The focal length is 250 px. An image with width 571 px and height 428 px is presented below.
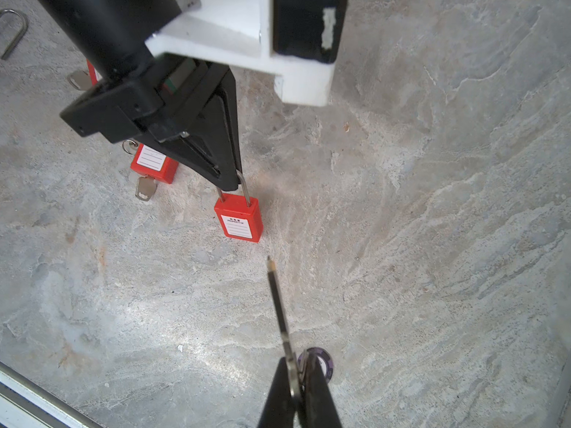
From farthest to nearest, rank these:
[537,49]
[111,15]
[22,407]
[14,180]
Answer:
[537,49]
[14,180]
[22,407]
[111,15]

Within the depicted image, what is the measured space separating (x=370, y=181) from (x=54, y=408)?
0.415 metres

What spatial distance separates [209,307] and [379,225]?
0.212 meters

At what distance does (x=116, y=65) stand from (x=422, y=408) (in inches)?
14.85

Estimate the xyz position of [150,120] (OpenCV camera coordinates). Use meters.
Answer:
(-0.067, -0.043, 0.128)

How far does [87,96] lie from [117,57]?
0.026 metres

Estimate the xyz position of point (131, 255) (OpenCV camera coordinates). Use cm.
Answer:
(-17.3, 4.4, 28.3)

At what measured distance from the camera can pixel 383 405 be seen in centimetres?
25.5

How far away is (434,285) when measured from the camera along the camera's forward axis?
27.7cm

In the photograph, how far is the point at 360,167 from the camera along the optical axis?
0.301 meters

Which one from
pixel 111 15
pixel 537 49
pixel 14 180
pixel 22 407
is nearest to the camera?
pixel 111 15

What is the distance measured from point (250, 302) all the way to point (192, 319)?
0.215 feet

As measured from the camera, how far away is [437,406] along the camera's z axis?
0.255 metres

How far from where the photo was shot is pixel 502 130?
0.309 m

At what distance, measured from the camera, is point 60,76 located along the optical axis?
0.320 m

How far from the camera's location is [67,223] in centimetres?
28.9

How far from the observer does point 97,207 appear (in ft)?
0.958

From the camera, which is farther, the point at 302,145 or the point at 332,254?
the point at 302,145

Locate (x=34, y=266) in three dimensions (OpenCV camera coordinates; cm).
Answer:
(-27.9, 5.4, 28.1)

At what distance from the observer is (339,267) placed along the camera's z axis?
280 mm

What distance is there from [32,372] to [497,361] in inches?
20.19

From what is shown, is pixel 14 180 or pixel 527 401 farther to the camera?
pixel 14 180
